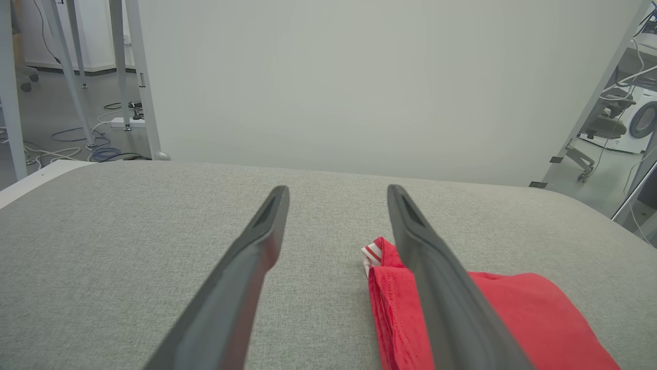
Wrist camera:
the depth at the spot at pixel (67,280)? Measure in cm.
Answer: Approximately 22 cm.
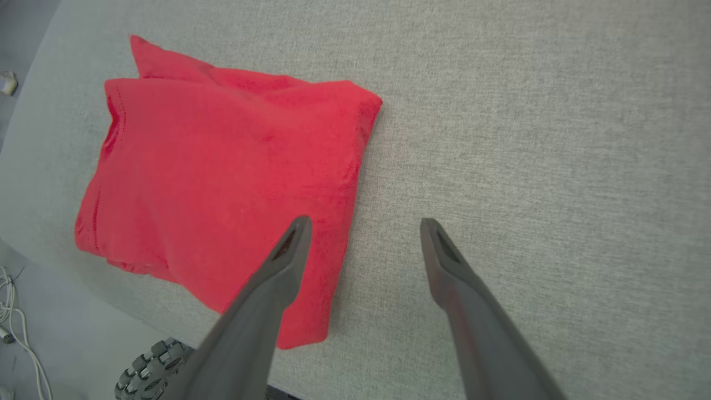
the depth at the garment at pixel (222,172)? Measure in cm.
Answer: Approximately 17 cm.
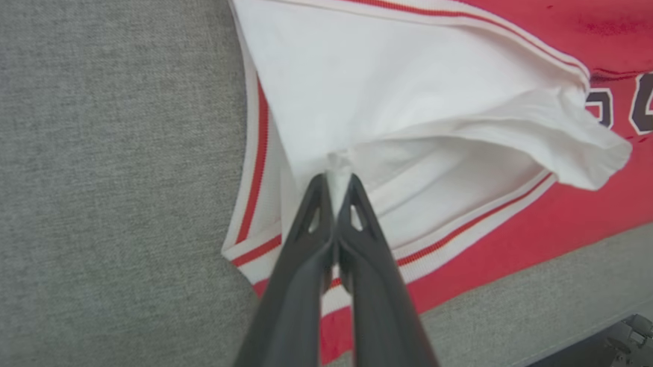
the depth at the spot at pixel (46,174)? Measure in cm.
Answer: Approximately 13 cm.
